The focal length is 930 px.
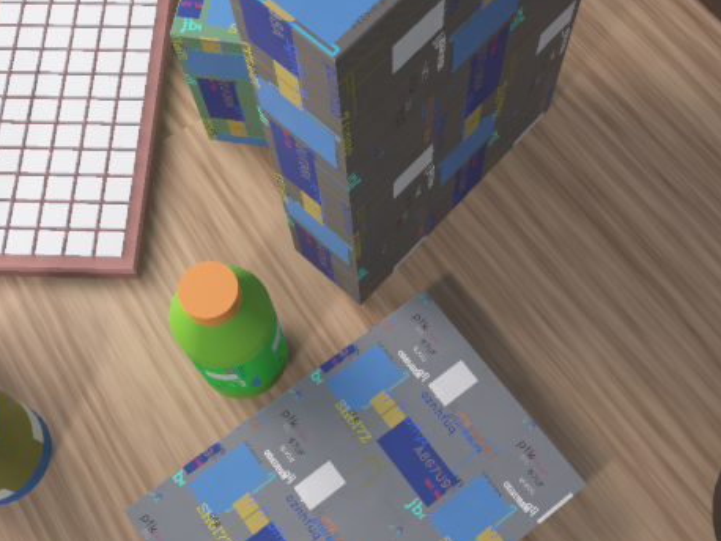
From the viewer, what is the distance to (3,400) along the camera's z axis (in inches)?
19.64

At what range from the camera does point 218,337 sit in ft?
1.56

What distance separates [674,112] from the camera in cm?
62.3

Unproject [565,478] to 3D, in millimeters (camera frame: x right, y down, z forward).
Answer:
(113, 114, 510)

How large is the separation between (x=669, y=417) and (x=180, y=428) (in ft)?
0.95

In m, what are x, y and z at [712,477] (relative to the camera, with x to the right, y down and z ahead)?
(0.203, 0.119, 0.537)

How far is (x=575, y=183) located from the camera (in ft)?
1.99

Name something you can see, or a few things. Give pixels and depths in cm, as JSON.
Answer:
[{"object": "book", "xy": [356, 493], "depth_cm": 51.2}, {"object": "box", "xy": [406, 51], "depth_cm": 37.3}, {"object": "keyboard", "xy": [68, 85], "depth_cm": 62.6}]

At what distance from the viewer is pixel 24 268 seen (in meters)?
0.58

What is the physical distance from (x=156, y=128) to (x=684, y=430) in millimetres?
383

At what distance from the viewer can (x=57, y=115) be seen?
2.037 ft

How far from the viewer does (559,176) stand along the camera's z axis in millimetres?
609

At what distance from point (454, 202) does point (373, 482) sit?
0.18 meters

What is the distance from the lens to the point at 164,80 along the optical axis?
637 millimetres
